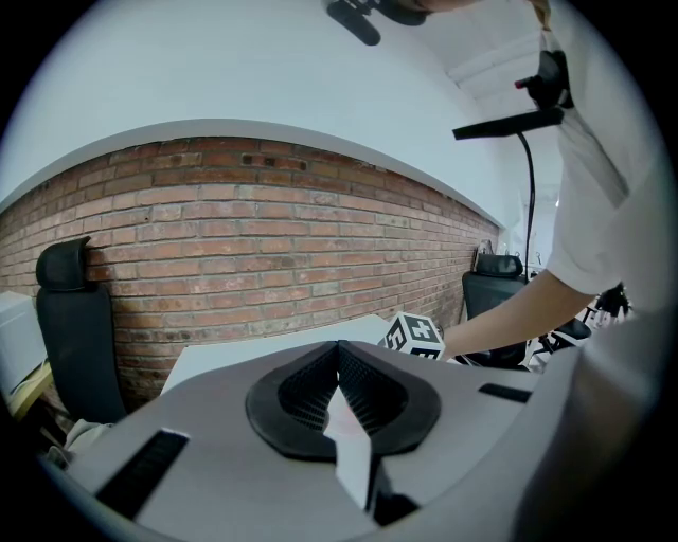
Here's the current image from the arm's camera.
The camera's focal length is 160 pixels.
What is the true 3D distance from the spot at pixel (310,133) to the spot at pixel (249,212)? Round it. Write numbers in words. Thirty-one centimetres.
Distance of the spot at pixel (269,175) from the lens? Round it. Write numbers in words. Forty-eight centimetres.
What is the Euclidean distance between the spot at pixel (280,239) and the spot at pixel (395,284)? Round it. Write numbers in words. Sixty-one centimetres.
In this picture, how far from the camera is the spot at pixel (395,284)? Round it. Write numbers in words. Eighty-one centimetres.
